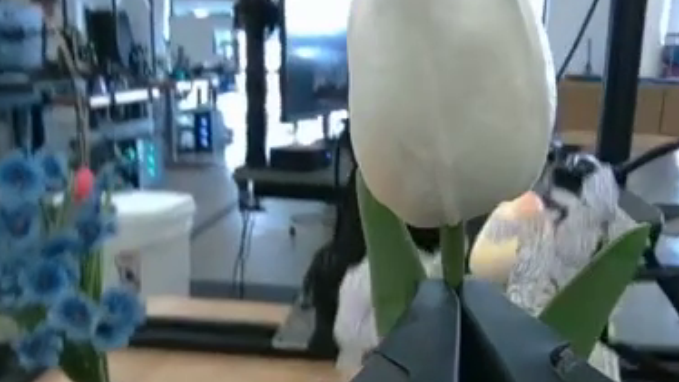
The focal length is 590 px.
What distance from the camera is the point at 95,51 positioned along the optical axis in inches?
193.56

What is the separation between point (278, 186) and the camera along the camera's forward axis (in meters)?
1.46

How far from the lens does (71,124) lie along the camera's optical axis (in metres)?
4.48

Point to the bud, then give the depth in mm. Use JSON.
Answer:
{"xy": [452, 71], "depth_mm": 97}

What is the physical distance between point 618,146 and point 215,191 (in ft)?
14.50

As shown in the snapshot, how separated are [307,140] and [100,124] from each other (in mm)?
3756

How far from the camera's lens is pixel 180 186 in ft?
16.48

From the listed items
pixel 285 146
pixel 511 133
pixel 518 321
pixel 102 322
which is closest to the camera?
pixel 518 321

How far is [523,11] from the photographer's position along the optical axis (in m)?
0.10

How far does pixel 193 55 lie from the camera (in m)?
5.53

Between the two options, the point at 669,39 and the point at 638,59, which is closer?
the point at 638,59

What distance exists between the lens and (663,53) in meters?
4.75

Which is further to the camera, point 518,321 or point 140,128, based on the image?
point 140,128

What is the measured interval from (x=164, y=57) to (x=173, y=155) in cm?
86.4

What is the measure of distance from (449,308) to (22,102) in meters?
4.72

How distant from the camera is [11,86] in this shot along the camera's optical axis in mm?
4185

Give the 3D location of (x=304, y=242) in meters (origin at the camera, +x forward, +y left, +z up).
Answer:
(3.813, 0.212, -0.333)

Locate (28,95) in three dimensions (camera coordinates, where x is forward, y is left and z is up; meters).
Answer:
(4.259, 2.090, 0.644)
